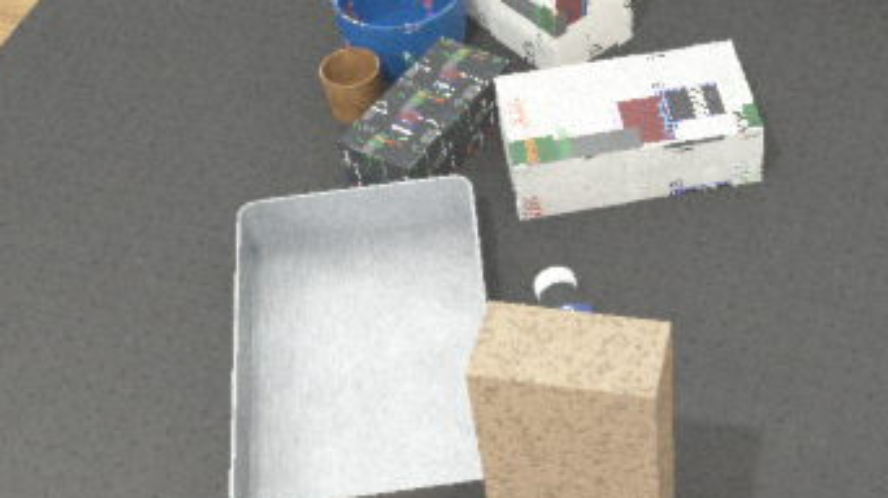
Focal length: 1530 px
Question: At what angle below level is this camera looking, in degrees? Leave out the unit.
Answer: 46

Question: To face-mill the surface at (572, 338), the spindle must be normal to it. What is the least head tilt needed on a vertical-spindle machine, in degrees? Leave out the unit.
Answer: 0

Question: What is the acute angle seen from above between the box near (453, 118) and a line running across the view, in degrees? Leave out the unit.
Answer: 55

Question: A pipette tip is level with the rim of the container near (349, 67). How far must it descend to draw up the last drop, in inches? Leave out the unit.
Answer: 1.4

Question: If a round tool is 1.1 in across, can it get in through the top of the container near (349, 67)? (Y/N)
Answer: Y

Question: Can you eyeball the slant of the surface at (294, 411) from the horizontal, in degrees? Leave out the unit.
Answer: 0

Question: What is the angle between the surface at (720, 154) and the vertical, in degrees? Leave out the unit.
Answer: 0

